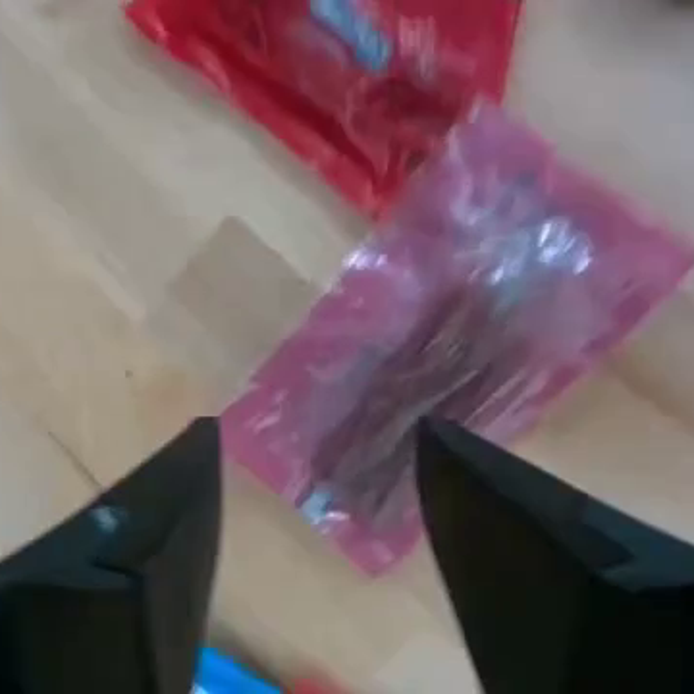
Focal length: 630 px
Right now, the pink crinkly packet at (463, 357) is 6.3 centimeters from the gripper tips.
